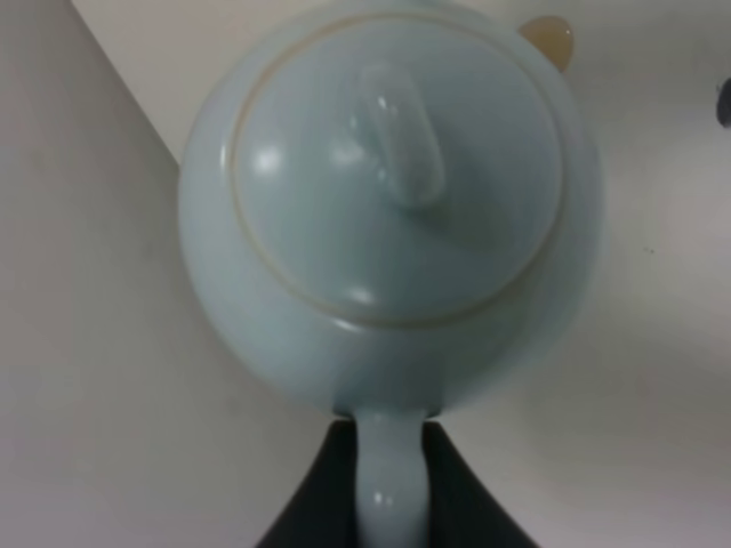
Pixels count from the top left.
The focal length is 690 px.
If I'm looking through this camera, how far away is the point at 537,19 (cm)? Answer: Looks like 17.5 centimetres.
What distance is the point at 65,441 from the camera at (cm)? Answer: The camera is 28.4 centimetres from the point at 65,441.
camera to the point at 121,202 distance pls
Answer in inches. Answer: The camera is 12.3 inches from the point at 121,202.
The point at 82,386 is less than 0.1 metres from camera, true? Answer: No.
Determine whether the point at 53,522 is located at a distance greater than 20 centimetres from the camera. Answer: Yes.
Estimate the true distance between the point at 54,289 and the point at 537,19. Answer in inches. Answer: Looks like 8.7 inches.
